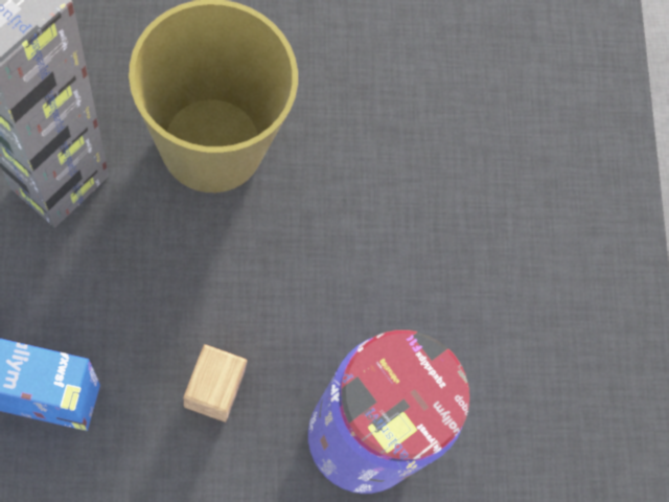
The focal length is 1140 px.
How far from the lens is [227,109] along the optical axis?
72.1 cm

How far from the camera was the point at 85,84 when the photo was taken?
0.574 metres

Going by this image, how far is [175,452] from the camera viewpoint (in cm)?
65.9

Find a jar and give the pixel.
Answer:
[388, 411]

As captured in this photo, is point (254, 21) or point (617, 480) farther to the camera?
point (617, 480)

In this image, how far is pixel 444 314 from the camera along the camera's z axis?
70.2 centimetres

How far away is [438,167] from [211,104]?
15.0cm

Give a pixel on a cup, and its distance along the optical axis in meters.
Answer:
(212, 90), 0.712 meters

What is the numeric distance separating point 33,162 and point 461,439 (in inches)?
11.59

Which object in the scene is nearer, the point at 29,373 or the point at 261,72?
the point at 29,373

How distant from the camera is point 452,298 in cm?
70.5

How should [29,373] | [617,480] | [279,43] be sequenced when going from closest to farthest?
[29,373] < [279,43] < [617,480]

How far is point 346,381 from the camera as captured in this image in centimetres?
53.2

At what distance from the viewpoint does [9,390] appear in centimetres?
58.6

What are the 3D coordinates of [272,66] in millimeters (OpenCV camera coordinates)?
(-36, -107, 658)

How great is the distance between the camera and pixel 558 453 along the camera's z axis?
2.244ft

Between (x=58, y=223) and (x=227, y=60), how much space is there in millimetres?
142

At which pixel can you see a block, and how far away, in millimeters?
(214,383), 637 millimeters

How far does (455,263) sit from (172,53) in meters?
0.215

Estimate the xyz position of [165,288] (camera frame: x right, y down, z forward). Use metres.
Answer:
(-0.102, 0.022, 0.687)
